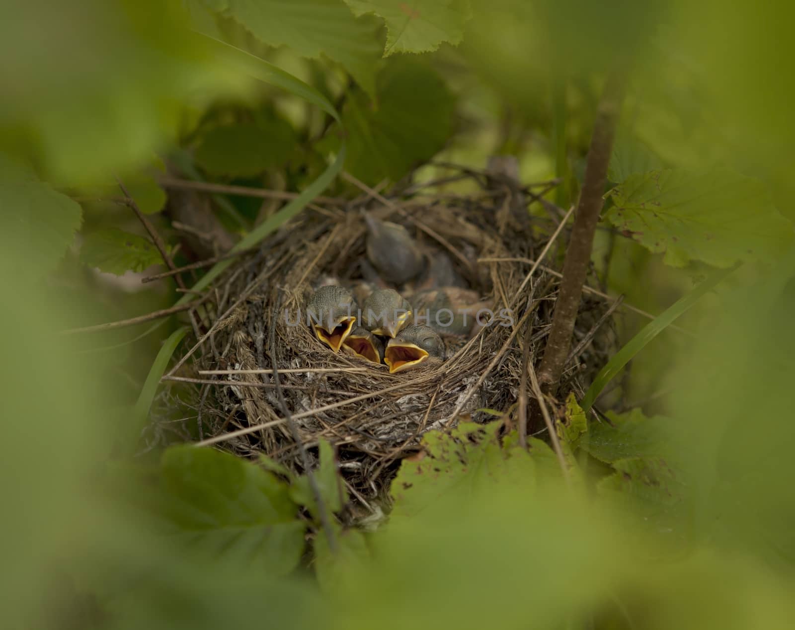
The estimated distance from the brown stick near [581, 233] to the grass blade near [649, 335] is 66 millimeters.
